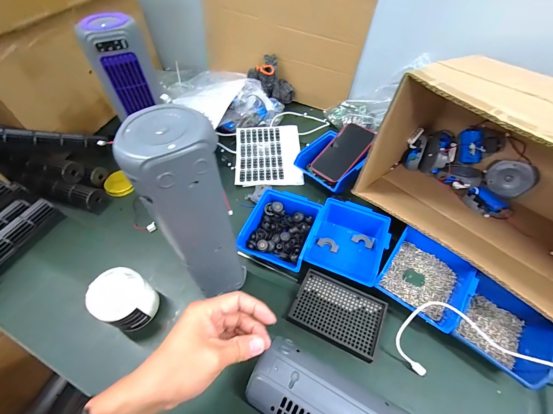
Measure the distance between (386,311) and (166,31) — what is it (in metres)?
1.034

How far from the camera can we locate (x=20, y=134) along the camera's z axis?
1.827ft

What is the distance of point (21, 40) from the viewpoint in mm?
502

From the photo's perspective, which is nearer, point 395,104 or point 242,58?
point 395,104

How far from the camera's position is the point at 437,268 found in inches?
17.53

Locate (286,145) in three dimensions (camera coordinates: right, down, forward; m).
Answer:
(0.026, -0.156, 0.668)

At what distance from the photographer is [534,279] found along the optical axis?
388 mm

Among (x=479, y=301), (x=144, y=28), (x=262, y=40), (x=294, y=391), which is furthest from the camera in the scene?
(x=144, y=28)

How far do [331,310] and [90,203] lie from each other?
0.519 m

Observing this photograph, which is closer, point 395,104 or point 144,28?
point 395,104

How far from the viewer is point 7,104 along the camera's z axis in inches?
21.41

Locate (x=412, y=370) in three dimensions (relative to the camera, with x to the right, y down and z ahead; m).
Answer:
(0.193, 0.233, 0.374)

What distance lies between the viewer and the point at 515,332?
1.329ft

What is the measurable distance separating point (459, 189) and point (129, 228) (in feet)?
2.314

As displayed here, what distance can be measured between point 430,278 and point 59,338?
2.413 feet

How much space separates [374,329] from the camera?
15.73 inches

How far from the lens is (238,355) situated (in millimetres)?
281

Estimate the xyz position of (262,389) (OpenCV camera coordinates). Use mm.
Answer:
(-16, 217, 311)

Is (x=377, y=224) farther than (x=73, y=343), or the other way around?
(x=73, y=343)

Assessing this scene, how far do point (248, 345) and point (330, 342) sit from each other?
0.171 meters

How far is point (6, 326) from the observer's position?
474 mm

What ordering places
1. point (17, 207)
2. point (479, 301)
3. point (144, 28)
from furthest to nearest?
point (144, 28) → point (17, 207) → point (479, 301)

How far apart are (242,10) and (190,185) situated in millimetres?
646
